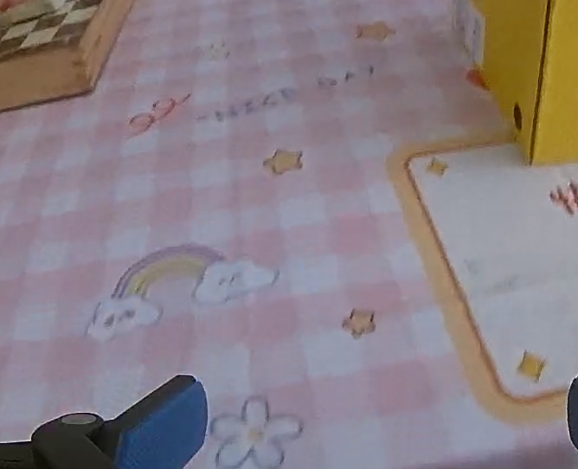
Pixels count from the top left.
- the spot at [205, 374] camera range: 0.302 metres.
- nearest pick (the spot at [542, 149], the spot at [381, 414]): The spot at [381, 414].
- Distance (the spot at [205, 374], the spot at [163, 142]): 0.209 metres.
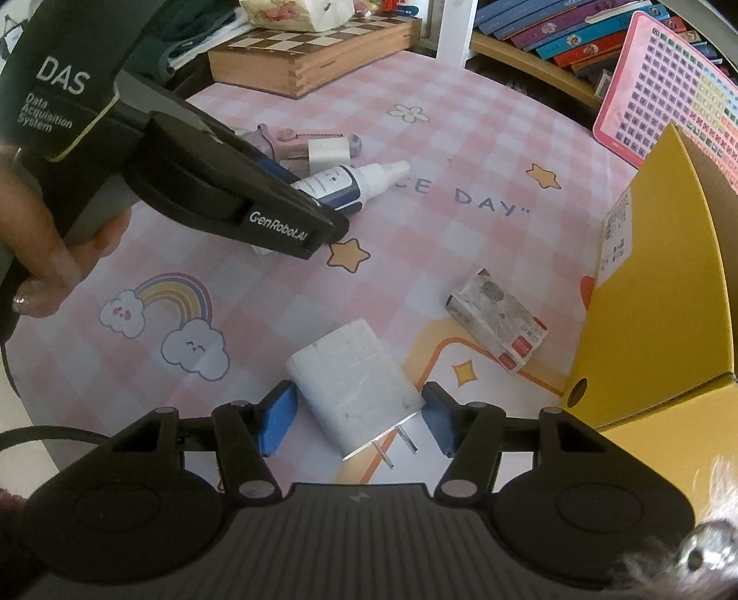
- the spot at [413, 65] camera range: 0.370 metres.
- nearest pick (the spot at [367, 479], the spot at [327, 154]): The spot at [367, 479].
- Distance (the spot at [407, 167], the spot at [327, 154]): 0.057 metres.
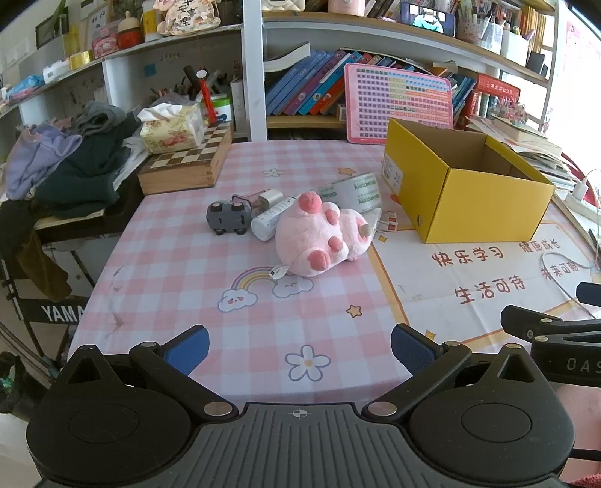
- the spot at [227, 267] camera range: 0.333 metres.
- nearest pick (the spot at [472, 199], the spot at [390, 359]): The spot at [390, 359].
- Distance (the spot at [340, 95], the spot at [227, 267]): 0.574 metres.
